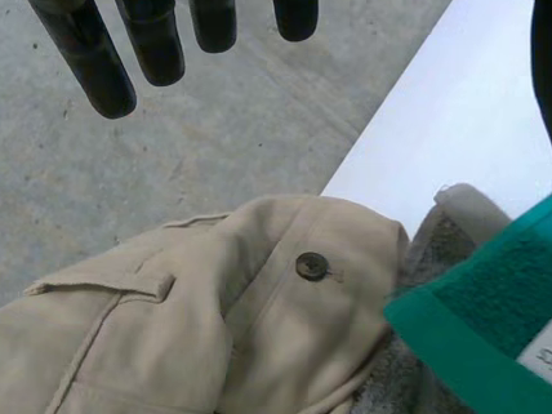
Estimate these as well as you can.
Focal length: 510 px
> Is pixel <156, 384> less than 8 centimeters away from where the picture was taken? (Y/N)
N
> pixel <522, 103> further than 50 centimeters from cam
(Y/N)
N
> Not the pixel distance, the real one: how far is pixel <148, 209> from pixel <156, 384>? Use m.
0.381 meters
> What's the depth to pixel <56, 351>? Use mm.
165 millimeters
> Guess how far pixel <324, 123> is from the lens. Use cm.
57.7 centimeters
